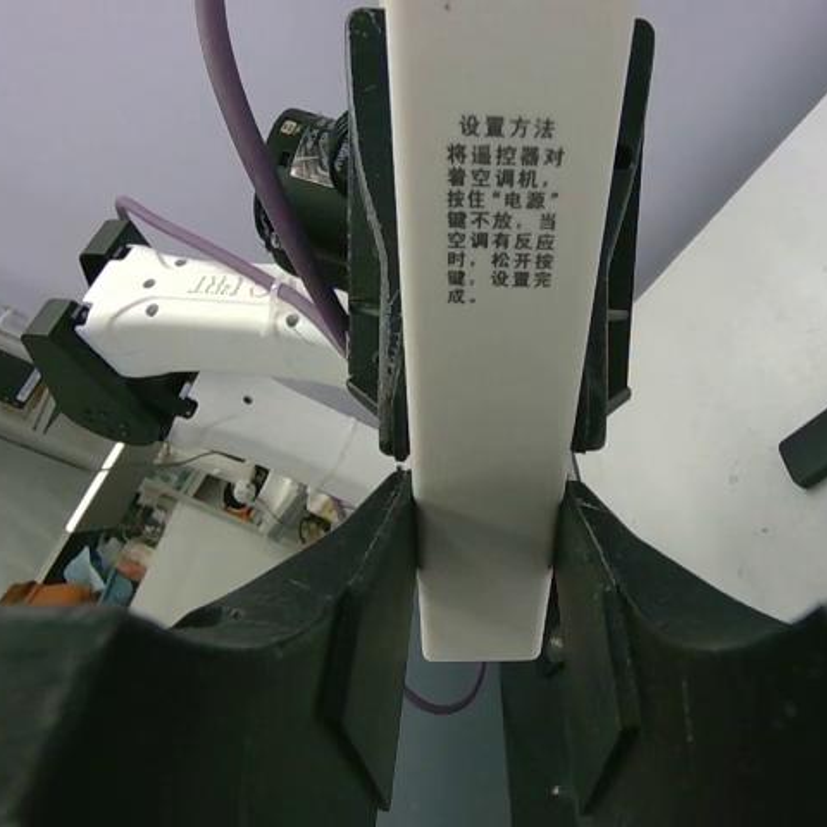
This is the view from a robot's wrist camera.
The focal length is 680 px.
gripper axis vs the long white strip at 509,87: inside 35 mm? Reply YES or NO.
NO
